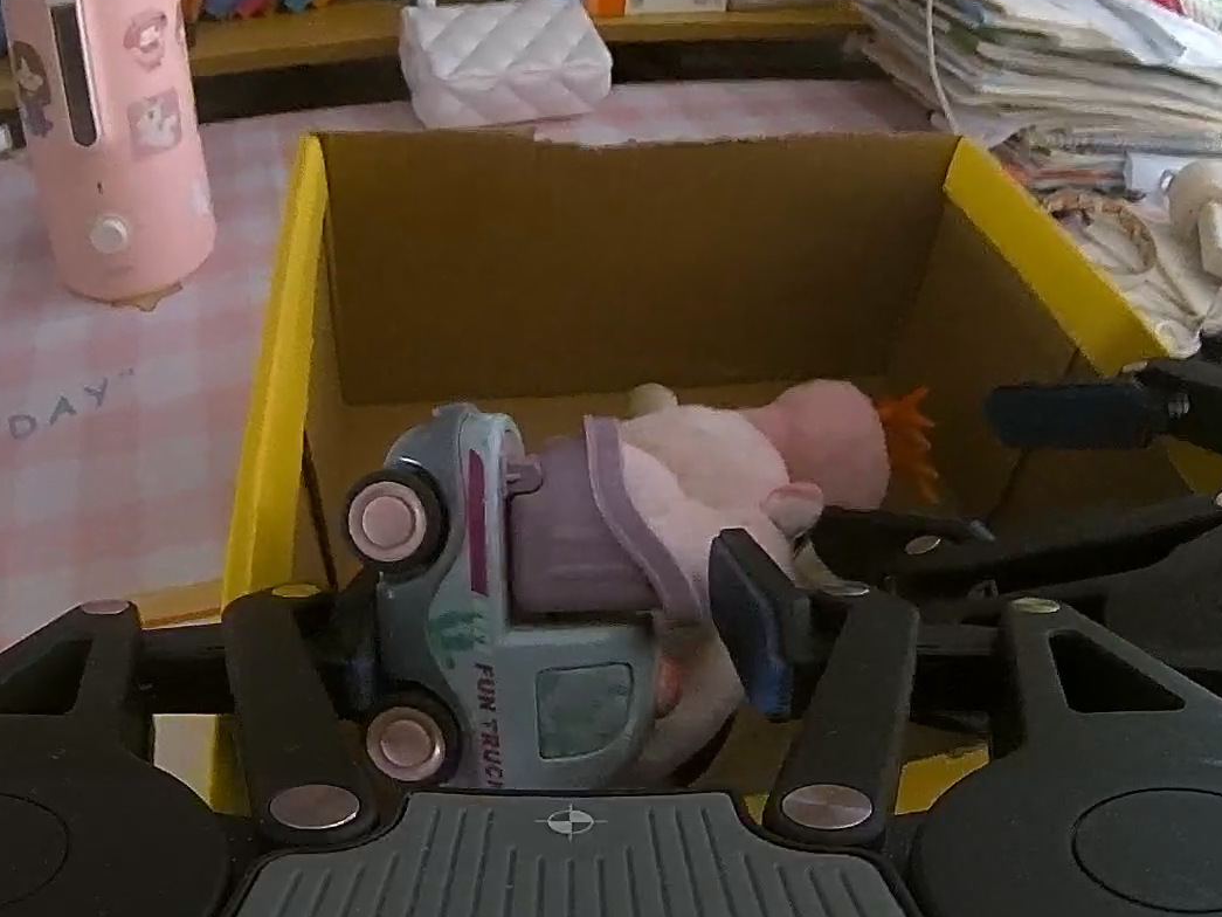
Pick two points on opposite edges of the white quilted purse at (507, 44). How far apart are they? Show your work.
Real size: about 12.7 cm
Opposite edges: (400, 52), (600, 38)
Size in the image = sqrt((600 - 400)^2 + (52 - 38)^2) = 200 px
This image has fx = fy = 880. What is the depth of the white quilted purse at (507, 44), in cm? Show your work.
Distance = focal length * real size / size in the image = 880 * 12.7 / 200 = 55.9 cm
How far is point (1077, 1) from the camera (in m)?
0.52
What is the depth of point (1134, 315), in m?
0.22
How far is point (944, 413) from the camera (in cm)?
31.6
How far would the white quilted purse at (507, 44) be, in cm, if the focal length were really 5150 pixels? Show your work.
Distance = focal length * real size / size in the image = 5150 * 12.7 / 200 = 327.0 cm
